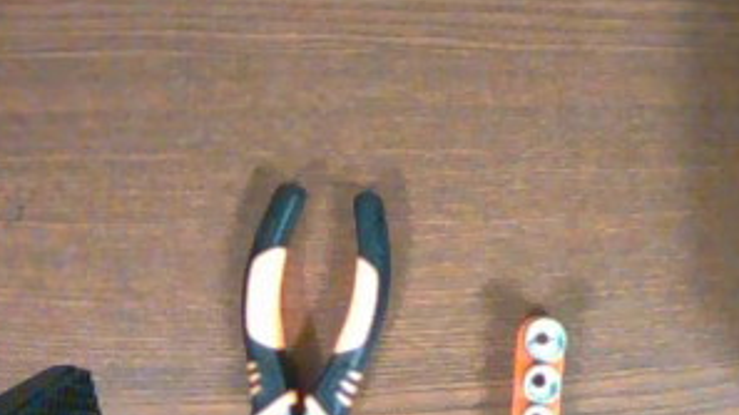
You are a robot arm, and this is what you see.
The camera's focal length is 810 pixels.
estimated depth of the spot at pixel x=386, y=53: 34.9 cm
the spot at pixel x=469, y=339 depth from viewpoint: 33.0 cm
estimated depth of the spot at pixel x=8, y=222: 35.5 cm
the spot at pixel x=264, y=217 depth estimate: 33.3 cm
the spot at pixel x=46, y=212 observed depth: 35.4 cm
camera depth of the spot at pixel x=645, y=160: 33.2 cm
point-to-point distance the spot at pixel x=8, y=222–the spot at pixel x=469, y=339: 19.3 cm
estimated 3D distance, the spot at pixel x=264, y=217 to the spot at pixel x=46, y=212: 9.3 cm
